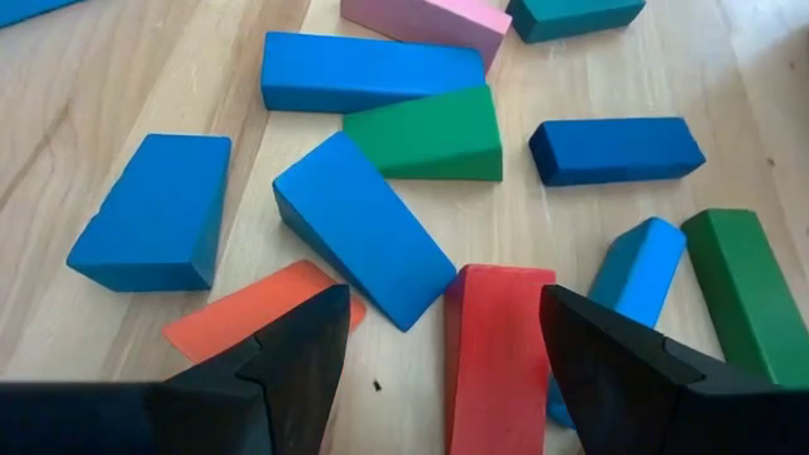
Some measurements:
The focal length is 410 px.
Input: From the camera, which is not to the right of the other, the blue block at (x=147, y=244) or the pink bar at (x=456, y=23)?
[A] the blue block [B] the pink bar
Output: [A]
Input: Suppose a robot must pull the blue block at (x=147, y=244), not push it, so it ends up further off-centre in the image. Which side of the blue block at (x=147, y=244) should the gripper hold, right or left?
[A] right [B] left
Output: [B]
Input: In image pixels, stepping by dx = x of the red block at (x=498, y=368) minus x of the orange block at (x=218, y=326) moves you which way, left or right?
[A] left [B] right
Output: [B]
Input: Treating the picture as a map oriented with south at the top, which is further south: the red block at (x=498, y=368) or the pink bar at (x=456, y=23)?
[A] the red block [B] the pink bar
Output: [B]
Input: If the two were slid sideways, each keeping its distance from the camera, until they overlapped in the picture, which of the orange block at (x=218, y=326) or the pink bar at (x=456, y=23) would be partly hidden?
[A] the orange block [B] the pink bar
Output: [B]
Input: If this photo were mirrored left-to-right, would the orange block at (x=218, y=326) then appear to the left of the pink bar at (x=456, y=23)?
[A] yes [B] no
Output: [B]
